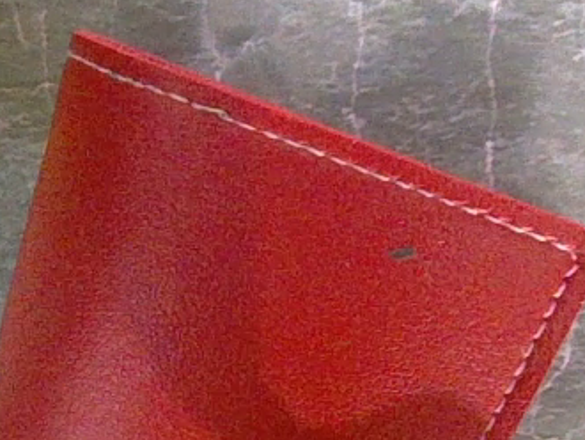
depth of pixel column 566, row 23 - 3.7 in
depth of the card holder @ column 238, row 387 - 3.7 in
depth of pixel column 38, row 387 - 3.9 in
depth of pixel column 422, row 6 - 3.9 in
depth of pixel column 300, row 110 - 4.1 in
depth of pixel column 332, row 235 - 3.5 in
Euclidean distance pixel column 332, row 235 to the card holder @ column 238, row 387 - 1.0 in
